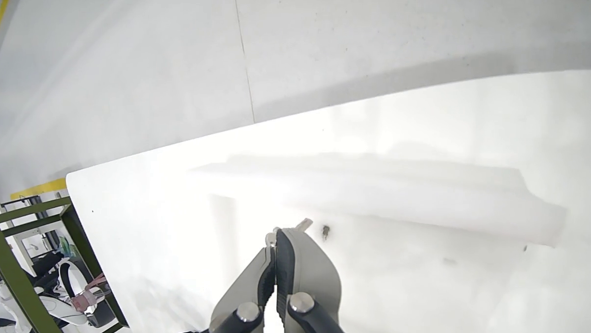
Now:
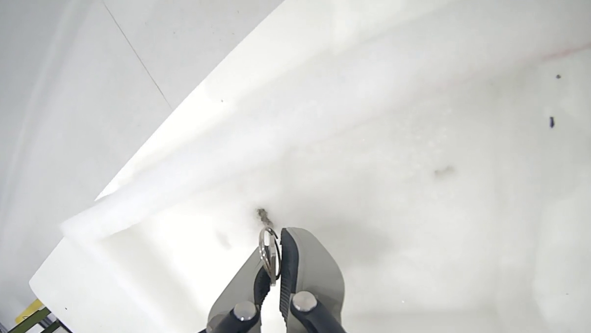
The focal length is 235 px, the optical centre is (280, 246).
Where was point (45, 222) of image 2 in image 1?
[80, 118]
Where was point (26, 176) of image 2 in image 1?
[80, 68]
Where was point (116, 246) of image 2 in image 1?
[177, 186]
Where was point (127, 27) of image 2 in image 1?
out of view
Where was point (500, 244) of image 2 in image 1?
[462, 311]
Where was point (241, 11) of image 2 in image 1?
[348, 12]
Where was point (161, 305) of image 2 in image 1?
[189, 246]
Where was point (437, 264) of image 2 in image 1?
[417, 306]
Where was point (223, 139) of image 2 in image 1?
[312, 157]
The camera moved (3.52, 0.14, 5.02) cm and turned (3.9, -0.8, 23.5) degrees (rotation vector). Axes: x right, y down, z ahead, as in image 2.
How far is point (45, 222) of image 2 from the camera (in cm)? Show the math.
In image 1: (80, 118)
Lens distortion: too large to triangulate
Depth by eye ≈ 146.3 cm
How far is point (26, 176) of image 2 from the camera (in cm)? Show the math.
In image 1: (80, 68)
Lens distortion: too large to triangulate
Depth by eye ≈ 129.5 cm
